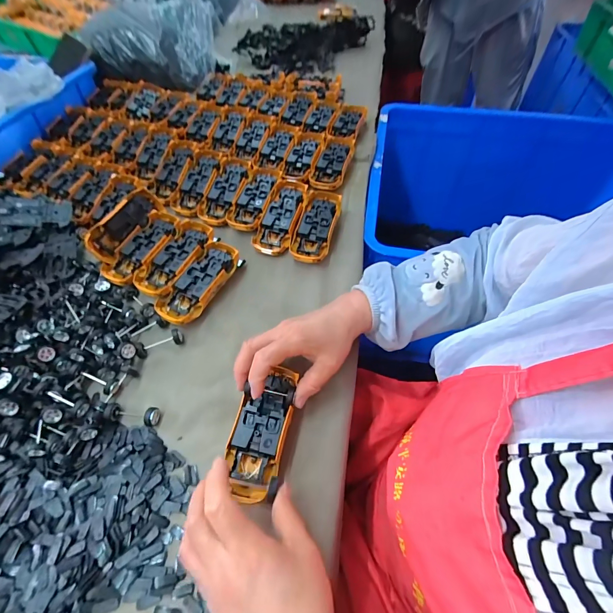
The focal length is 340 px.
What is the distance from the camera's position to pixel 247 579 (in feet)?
0.692

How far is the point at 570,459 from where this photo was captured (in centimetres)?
17.4

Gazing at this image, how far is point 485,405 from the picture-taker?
0.830 ft

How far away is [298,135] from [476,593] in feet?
2.159

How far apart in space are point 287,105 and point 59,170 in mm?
445

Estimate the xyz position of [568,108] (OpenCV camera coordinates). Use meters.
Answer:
(0.737, -0.557, 0.950)

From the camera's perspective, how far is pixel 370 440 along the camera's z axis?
0.421 meters

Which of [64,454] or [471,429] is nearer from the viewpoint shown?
[471,429]

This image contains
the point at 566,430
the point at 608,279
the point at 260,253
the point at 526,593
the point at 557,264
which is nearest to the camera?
the point at 526,593

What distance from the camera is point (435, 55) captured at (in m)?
1.083

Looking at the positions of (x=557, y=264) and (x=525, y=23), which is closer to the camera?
(x=557, y=264)

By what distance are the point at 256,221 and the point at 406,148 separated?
52.3cm

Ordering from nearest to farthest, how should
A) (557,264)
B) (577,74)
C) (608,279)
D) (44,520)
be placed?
1. (608,279)
2. (557,264)
3. (44,520)
4. (577,74)

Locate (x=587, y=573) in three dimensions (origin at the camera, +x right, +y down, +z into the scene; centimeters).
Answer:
(13.3, 12.6, 16.0)

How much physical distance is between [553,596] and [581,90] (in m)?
1.200

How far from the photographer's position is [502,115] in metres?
0.754

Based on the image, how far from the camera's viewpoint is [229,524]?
0.742 feet

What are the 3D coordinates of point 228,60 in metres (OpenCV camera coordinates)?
(-0.209, -0.656, 0.900)

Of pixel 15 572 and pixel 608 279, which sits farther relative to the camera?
pixel 15 572

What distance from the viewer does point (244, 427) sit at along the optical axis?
331 mm

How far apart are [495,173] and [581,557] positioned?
90.9cm

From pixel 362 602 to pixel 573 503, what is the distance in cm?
28.1

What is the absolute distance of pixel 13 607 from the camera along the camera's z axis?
10.88 inches
